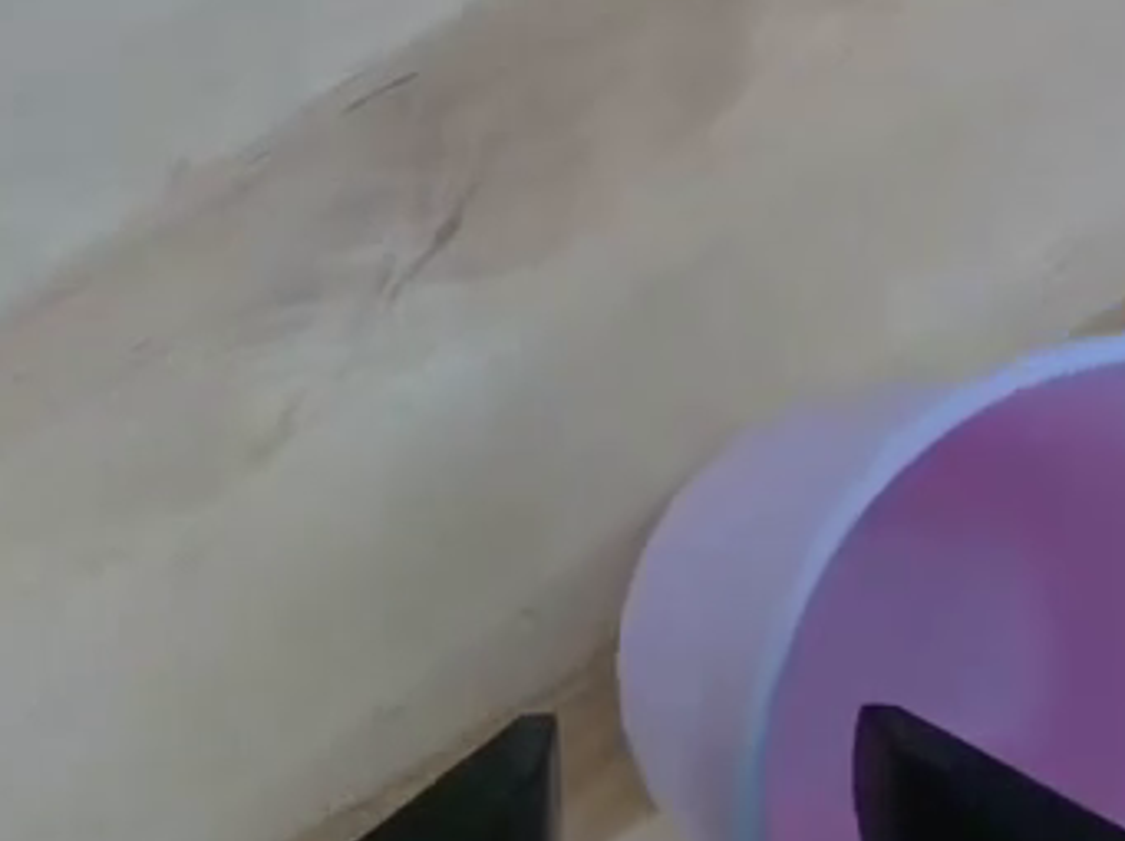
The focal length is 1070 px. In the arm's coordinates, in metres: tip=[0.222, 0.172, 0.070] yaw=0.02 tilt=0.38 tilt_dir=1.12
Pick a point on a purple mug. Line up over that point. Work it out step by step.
Purple mug: at (1123, 727)
Where the gripper would land: (584, 673)
Offset right in the image: about 0.073 m
Offset up in the image: about -0.004 m
Image right, in the arm's axes = (cos(yaw), sin(yaw)) = (cos(0.02), sin(0.02)) = (1.000, 0.020)
Image up, in the arm's axes = (-sin(yaw), cos(yaw)) = (-0.020, 1.000)
Move = offset right * image right + offset up * image up = 0.073 * (1.000, 0.020) + (-0.004) * (-0.020, 1.000) = (0.073, -0.003) m
Goal = tip + move = (0.222, 0.172) + (0.073, -0.003) = (0.295, 0.169) m
Distance to move = sqrt(0.073^2 + (-0.003)^2) = 0.073 m
Lined up before moving (within 0.02 m)? 0.073 >= 0.02, so no
